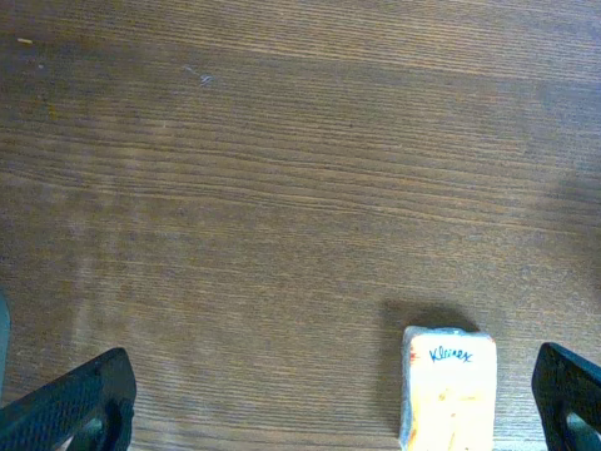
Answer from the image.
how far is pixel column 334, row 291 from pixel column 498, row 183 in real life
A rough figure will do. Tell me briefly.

Best guess: 5in.

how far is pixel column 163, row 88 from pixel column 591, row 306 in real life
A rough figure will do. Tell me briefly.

Best guess: 13in.

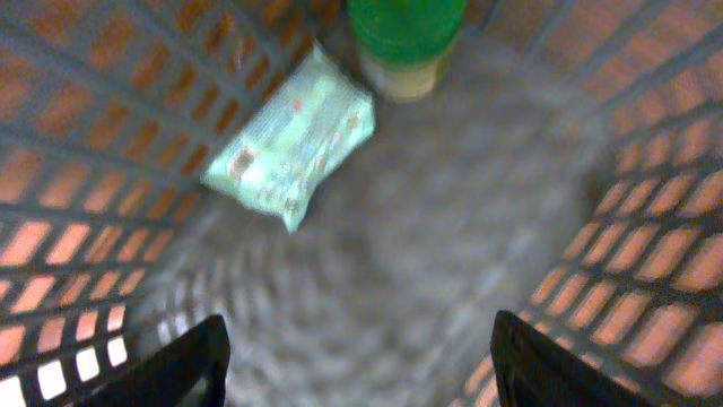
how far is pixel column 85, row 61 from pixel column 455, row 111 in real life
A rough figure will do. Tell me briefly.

Best guess: 9in.

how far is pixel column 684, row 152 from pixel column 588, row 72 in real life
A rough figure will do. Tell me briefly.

Best guess: 3in.

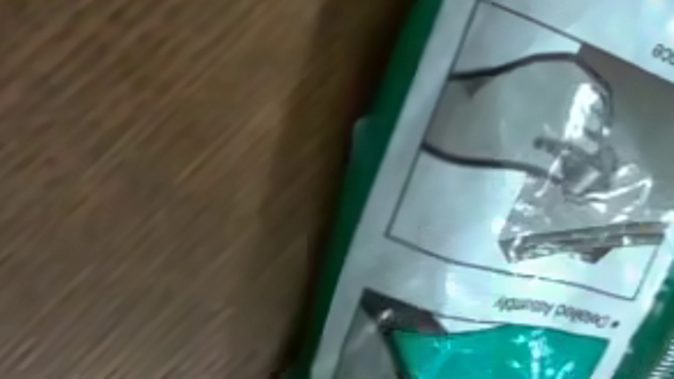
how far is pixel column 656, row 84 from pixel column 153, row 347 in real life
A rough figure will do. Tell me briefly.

Best guess: 4in.

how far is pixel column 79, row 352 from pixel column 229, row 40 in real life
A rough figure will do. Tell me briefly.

Best guess: 2in.

